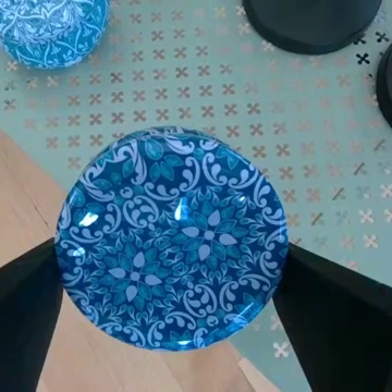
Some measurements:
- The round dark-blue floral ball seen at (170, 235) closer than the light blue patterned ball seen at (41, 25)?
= yes
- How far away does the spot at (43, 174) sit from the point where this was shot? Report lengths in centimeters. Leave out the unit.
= 30.2
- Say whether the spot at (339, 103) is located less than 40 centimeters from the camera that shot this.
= yes
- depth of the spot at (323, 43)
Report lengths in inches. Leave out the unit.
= 7.2
